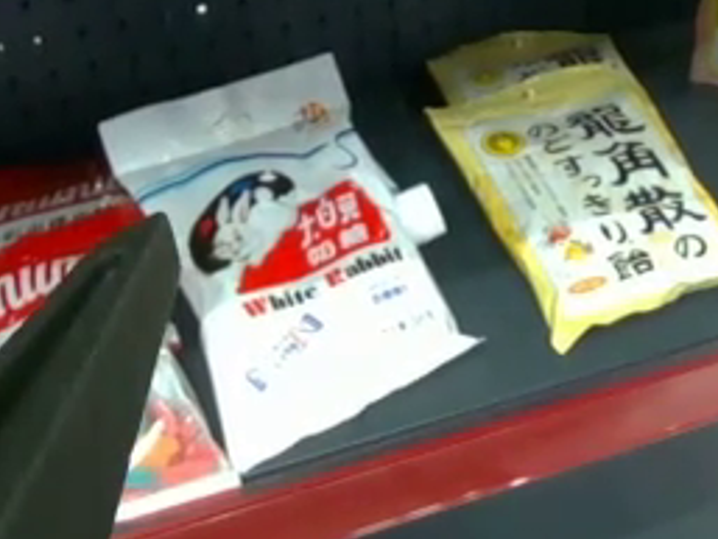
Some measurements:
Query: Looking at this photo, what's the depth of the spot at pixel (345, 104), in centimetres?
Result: I'd estimate 55.3 centimetres.
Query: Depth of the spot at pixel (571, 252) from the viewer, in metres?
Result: Looks like 0.487 metres.
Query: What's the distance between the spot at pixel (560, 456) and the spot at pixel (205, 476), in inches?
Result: Best guess: 7.1 inches.
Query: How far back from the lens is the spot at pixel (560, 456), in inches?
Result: Roughly 18.6 inches from the viewpoint.
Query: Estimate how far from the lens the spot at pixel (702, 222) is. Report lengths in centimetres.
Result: Maybe 50.4 centimetres.
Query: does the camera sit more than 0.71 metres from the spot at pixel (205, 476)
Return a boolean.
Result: false
